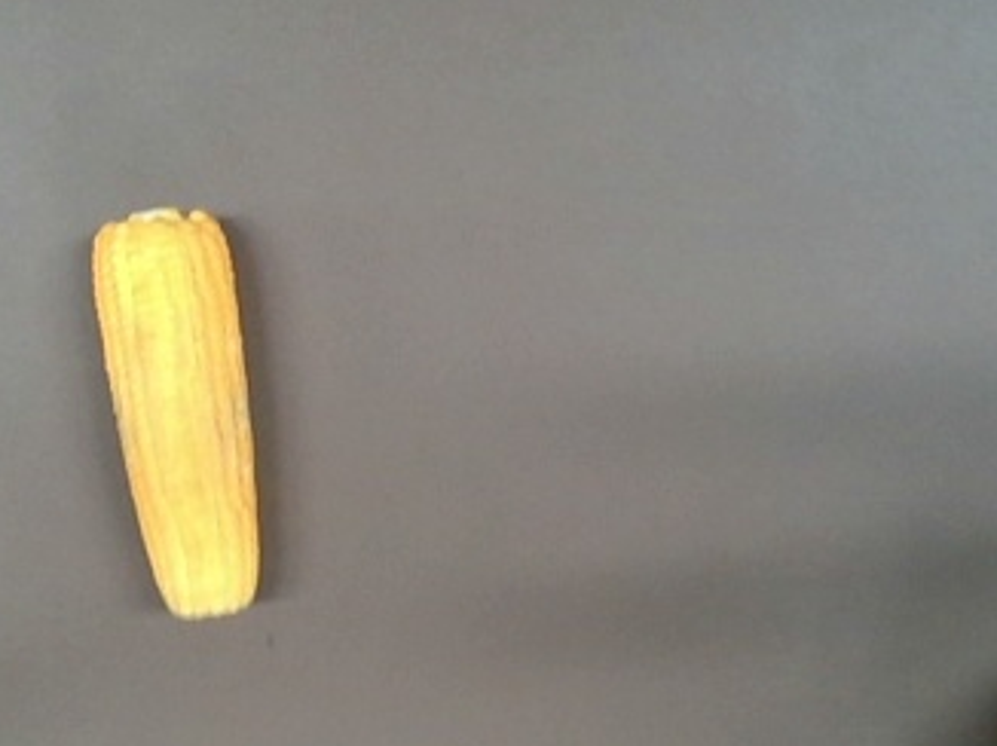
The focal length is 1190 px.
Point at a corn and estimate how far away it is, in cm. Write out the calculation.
Location: (166, 301)
Opposite edges: (154, 211), (208, 617)
Size in the image = √((208 − 154)² + (617 − 211)²) = 410 px
Actual size ≈ 15.5 cm
Depth = focal length × actual size ÷ size in the image = 1190 × 15.5 ÷ 410 = 45.0 cm
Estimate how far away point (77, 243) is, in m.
0.46
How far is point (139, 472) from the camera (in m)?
0.45
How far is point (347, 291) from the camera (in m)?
0.47
